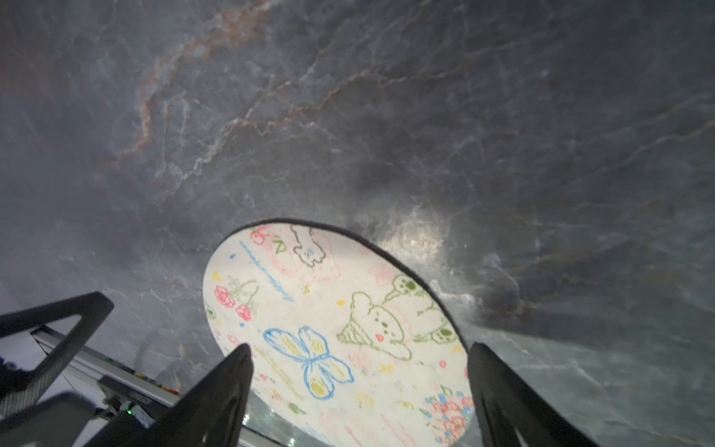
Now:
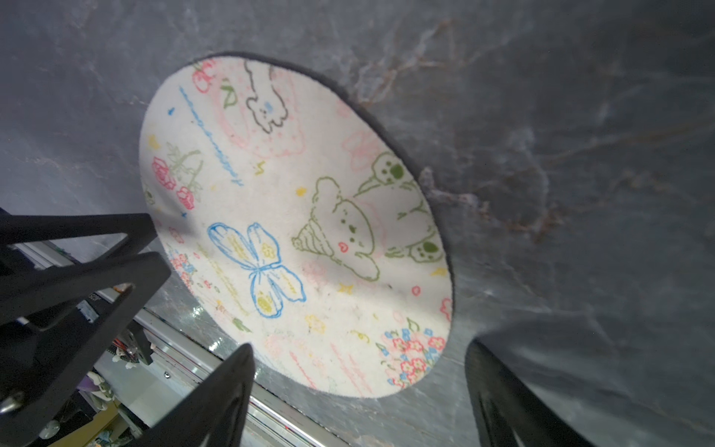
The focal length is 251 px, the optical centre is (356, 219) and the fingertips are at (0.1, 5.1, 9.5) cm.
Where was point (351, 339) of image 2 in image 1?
[397, 408]
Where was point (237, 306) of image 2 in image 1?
[292, 392]
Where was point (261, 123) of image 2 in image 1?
[305, 261]
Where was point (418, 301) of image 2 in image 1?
[446, 371]
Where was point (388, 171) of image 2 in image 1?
[404, 285]
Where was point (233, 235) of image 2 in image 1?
[286, 336]
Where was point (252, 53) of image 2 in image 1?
[295, 219]
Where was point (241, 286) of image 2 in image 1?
[295, 375]
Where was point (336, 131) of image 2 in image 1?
[362, 263]
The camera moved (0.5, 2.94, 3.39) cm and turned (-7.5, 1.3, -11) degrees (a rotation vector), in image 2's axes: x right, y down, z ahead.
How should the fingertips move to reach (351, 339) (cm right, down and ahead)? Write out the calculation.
In image 1: (397, 408)
Lens distortion: small, but non-square pixels can throw off triangulation
Depth: about 12.1 cm
Right of the camera: about -0.3 cm
Down from the camera: about 5.4 cm
Offset = (right, down, depth) - fingertips = (-0.3, 5.4, 12.1) - (0.1, 5.1, 9.5) = (-0.4, 0.3, 2.6) cm
Between the fingers? no
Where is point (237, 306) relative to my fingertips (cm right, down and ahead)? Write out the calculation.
In image 1: (292, 392)
Lens distortion: small, but non-square pixels can throw off triangulation
Depth: about 15.7 cm
Right of the camera: about -7.5 cm
Down from the camera: about 5.0 cm
Offset = (right, down, depth) - fingertips = (-7.5, 5.0, 15.7) - (0.1, 5.1, 9.5) = (-7.6, -0.1, 6.2) cm
Between the fingers? no
